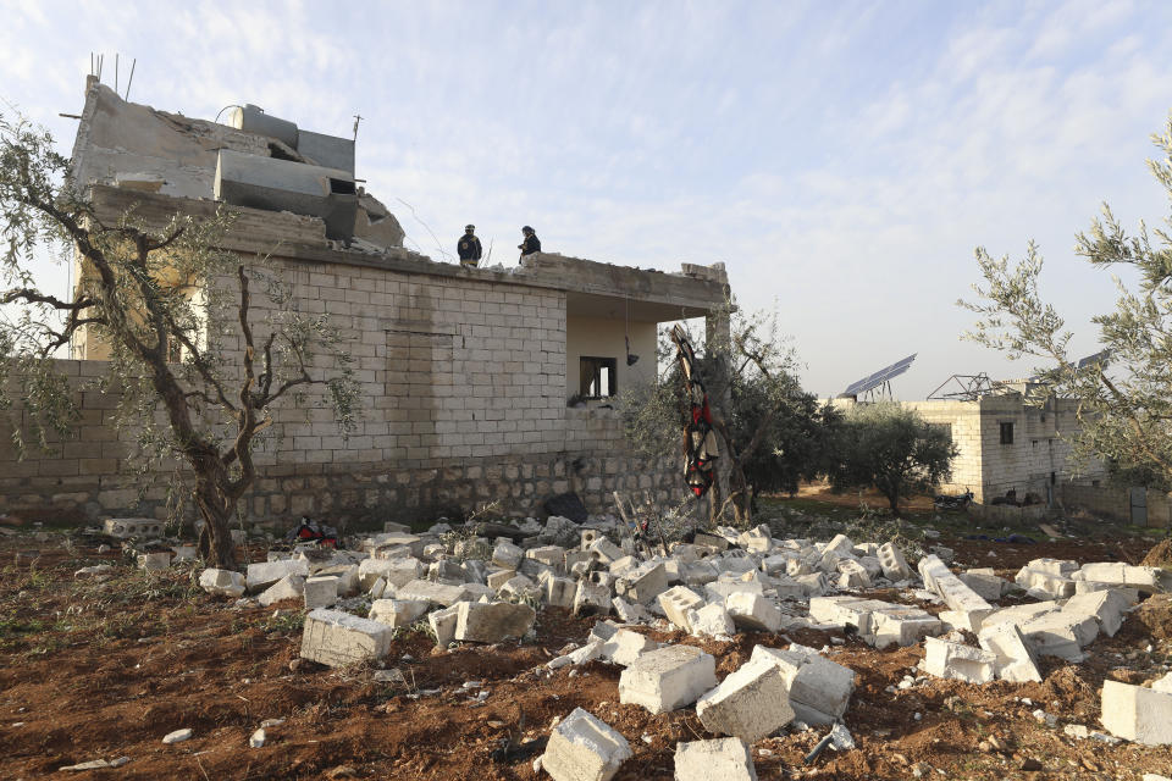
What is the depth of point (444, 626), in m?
4.68
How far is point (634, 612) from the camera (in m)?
5.52
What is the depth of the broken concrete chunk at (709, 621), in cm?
488.7
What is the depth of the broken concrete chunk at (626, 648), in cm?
428.1
